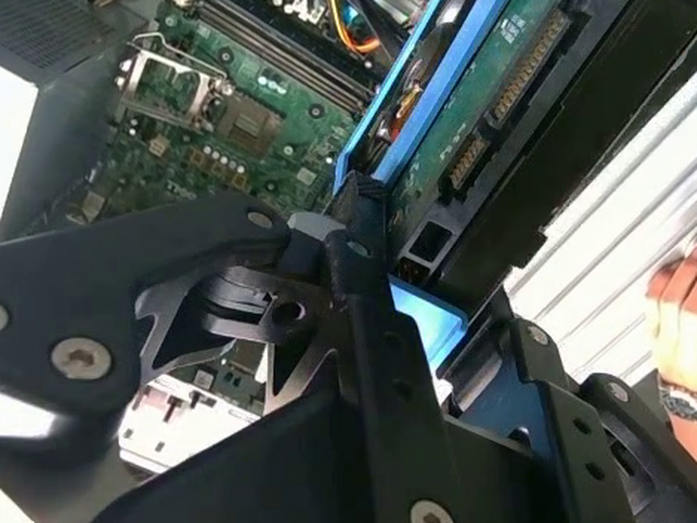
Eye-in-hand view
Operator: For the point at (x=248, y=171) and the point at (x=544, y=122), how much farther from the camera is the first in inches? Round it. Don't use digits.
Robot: Fifteen inches
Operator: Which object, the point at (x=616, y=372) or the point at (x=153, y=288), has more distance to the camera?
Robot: The point at (x=616, y=372)
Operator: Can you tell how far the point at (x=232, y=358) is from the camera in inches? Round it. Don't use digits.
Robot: Eighteen inches
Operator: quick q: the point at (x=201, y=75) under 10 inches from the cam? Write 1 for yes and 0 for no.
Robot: 0
